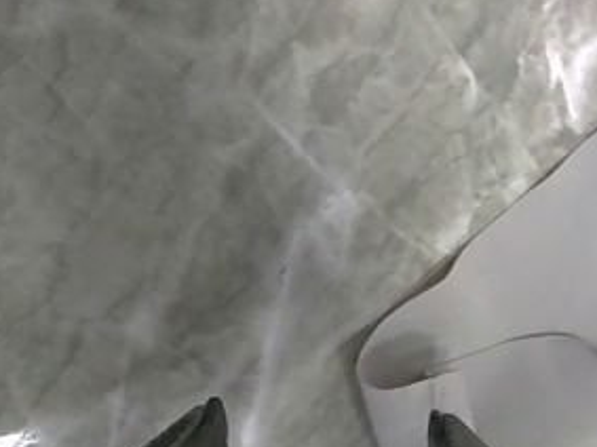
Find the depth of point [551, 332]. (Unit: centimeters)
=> Around 19.8 cm.
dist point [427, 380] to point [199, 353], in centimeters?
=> It comes to 5.3 cm.
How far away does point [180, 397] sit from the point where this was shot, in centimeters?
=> Point [180, 397] sits about 16.6 cm away.
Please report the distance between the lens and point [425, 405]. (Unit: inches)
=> I'd estimate 7.2 in.
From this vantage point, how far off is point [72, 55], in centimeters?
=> It's 14.5 cm away.
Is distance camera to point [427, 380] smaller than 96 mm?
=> Nope.
